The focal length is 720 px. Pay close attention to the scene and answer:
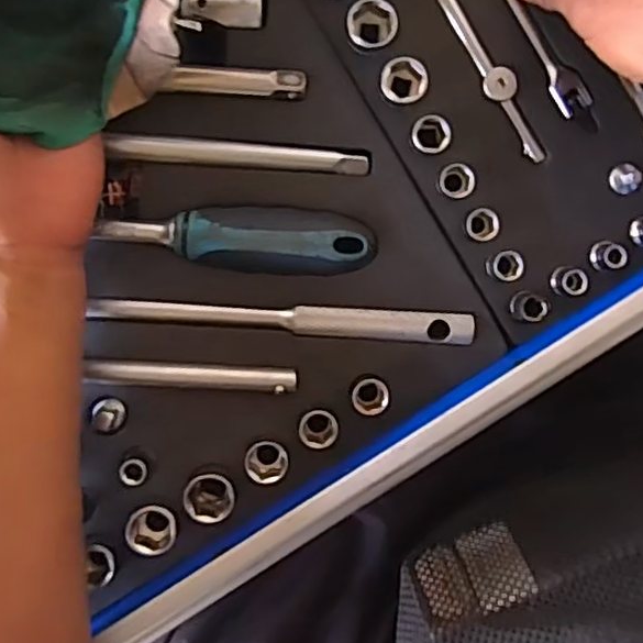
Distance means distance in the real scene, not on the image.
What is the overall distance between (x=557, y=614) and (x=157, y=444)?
218 mm

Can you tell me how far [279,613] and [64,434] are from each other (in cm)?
17.3

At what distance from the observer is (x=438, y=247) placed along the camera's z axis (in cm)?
37.9

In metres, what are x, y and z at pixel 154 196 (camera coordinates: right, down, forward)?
(-0.086, -0.065, 0.369)

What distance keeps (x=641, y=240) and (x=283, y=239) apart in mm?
191

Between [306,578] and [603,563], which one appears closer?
[603,563]

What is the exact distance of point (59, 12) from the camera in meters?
0.314

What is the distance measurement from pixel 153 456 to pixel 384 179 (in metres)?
0.189

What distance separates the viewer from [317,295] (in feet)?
1.240

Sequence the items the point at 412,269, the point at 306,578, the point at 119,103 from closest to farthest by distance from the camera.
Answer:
1. the point at 119,103
2. the point at 412,269
3. the point at 306,578

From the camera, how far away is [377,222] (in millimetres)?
379

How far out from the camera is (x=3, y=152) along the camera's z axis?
0.316 m

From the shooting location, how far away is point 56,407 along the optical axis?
1.090ft

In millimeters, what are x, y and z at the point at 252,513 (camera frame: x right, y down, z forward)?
(-34, 96, 373)

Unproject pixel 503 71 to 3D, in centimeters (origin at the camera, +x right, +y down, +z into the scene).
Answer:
(9.7, -13.2, 36.6)

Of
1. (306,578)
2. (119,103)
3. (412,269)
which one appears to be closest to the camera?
(119,103)

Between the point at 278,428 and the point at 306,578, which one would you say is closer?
the point at 278,428

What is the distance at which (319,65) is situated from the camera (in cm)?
36.6

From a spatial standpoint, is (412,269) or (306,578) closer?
(412,269)

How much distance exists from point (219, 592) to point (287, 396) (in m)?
0.098

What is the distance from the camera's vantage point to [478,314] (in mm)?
378

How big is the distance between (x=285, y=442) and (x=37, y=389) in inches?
4.85

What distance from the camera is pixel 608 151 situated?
0.377 meters
